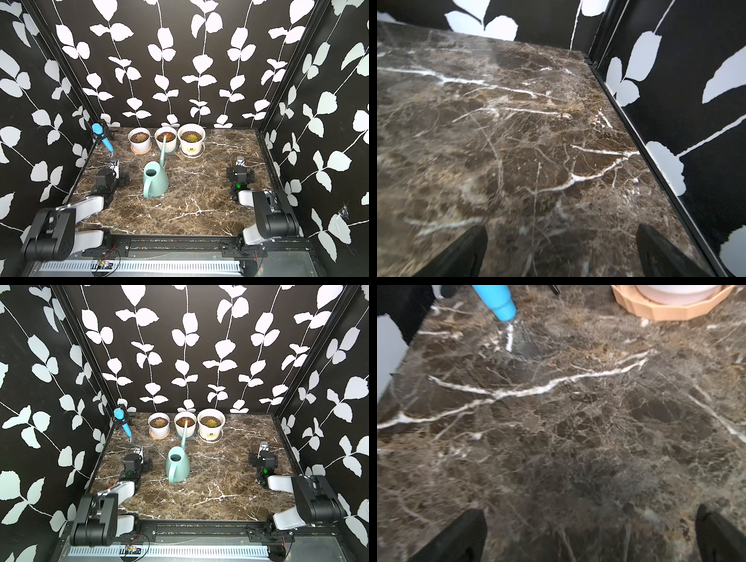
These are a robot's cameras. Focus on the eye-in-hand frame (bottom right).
Fingertips to the orange saucer at <670, 307>, what's the distance? Tell me briefly.
Answer: Around 7.3 in, I'd say.
